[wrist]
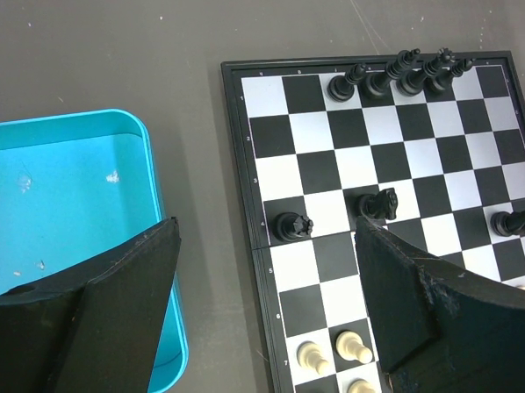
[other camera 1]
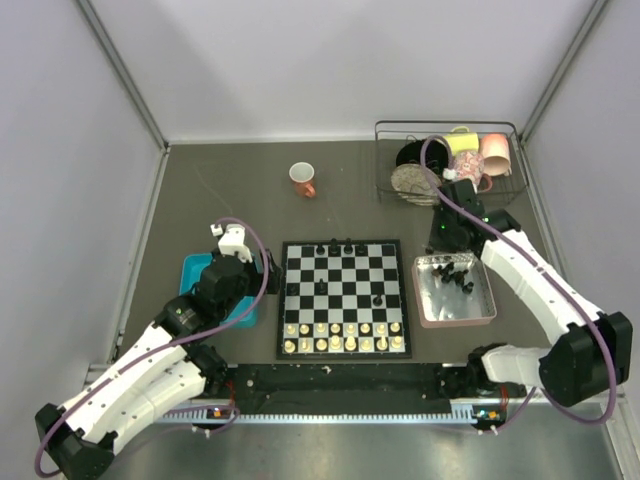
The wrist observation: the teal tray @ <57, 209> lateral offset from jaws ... 15.8 cm to the left.
